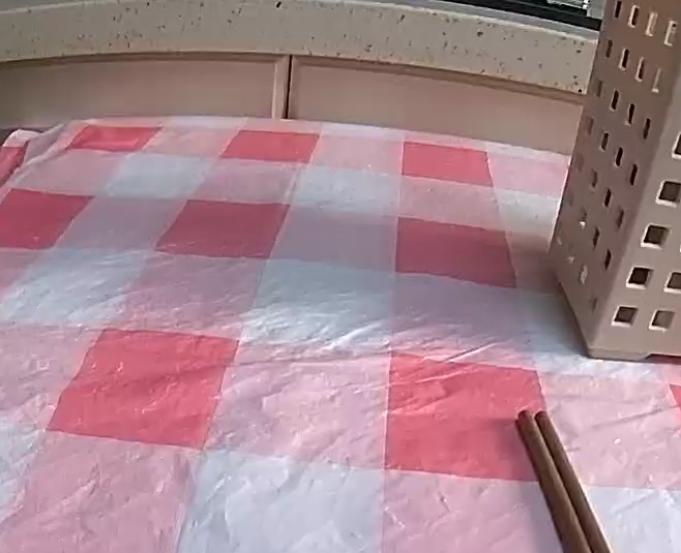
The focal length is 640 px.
Prompt: Is the surface at 188,269 less than 200mm from the camera? Answer in JSON.
Response: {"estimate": false}

Prompt: I'd like the distance from the camera to the surface at 129,425. In mm, please. Answer in JSON.
Response: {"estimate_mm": 198}

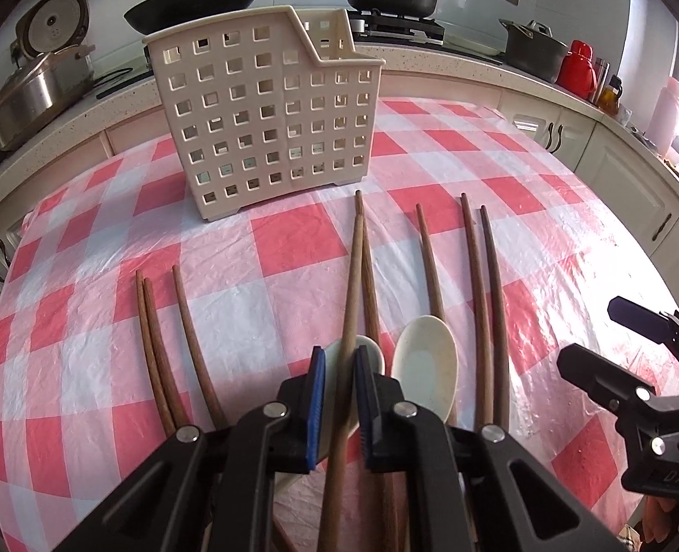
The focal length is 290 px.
Prompt: Is the surface at 530,297 less than 300mm from the camera? Answer in JSON.
Response: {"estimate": true}

Prompt: I'd like the distance from the camera to the surface at 112,325. In mm, please. Answer in JSON.
Response: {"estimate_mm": 147}

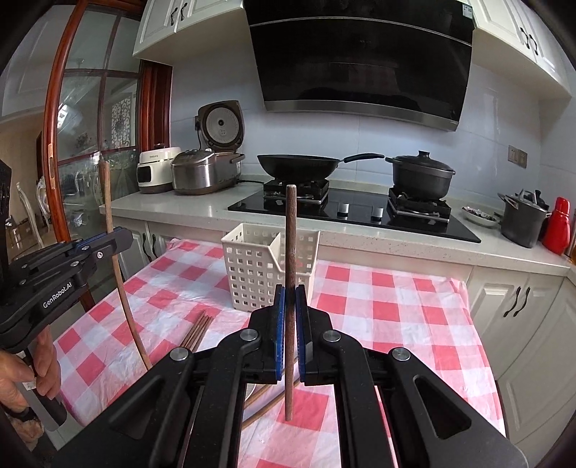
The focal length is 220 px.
Prompt: Is the surface at 116,166 less than 2300mm from the camera? Answer in JSON.
Response: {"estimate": true}

Prompt: I'd like the distance from the camera to the surface at 298,278. In mm, please. Answer in JSON.
Response: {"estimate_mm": 342}

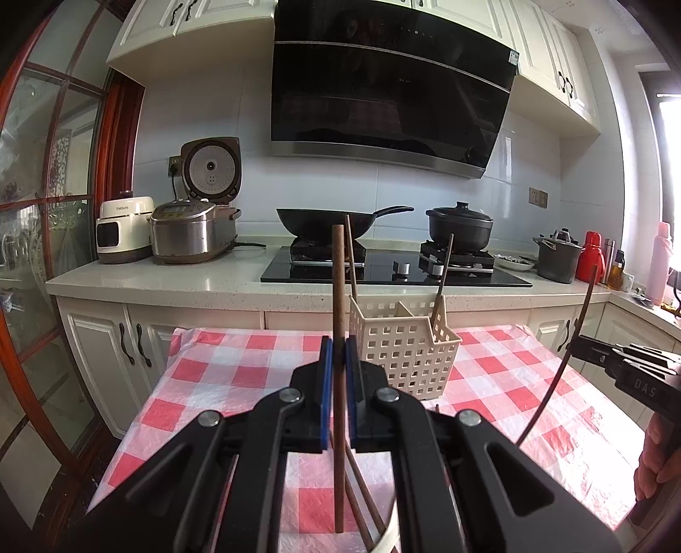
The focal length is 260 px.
Prompt: Is the surface at 509,186 less than 500mm from the camera? Answer in JSON.
Response: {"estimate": false}

Prompt: I'd like the distance from the camera to the surface at 268,190. In mm, please. Answer in JSON.
Response: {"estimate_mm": 1024}

